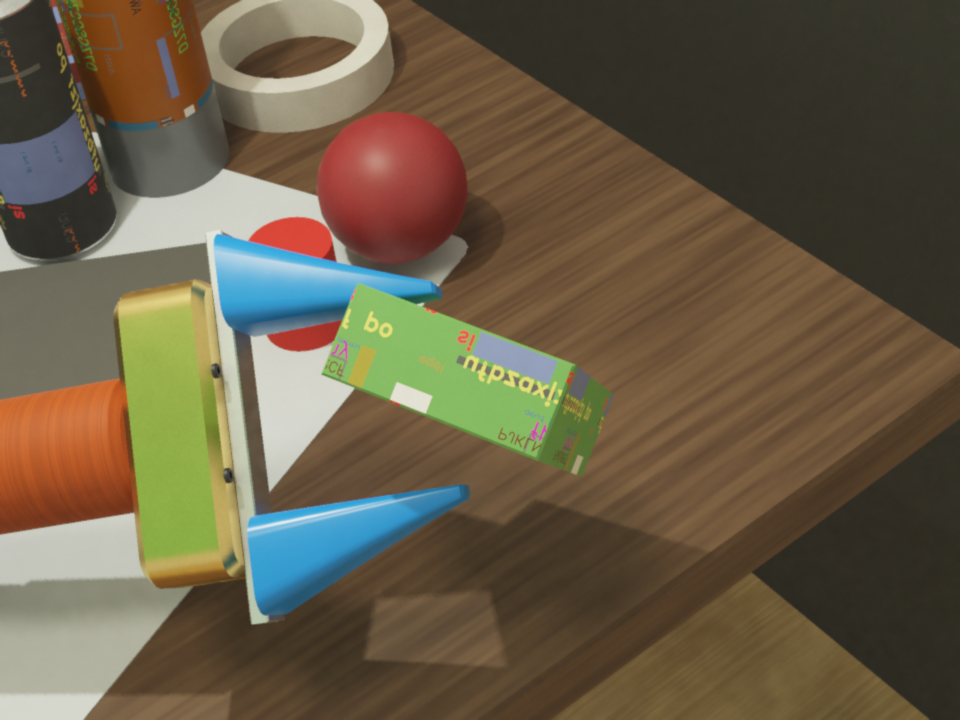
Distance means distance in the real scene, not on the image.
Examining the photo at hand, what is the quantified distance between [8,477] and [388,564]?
0.15 metres

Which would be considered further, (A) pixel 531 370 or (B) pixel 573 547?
(B) pixel 573 547

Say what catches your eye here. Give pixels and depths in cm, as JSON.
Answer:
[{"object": "ball", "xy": [392, 187], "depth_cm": 66.8}, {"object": "box", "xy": [469, 379], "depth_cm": 46.1}]

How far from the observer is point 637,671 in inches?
49.94

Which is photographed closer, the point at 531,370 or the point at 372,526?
the point at 531,370

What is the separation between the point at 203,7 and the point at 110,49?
0.636 feet

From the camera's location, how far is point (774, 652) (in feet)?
4.17

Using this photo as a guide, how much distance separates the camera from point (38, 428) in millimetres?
511

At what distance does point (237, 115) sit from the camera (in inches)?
31.51

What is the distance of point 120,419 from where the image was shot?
50.9 cm

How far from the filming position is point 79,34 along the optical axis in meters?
0.71

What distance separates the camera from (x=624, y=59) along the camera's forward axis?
1.11m

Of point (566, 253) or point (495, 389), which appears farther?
point (566, 253)

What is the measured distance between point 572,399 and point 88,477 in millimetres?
160

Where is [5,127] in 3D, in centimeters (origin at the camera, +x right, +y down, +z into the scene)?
(-20.4, -10.0, 68.1)

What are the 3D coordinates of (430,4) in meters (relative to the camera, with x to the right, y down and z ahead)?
(-0.041, -0.291, 1.296)

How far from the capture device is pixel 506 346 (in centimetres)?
45.9

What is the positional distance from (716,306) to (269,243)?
0.19 m
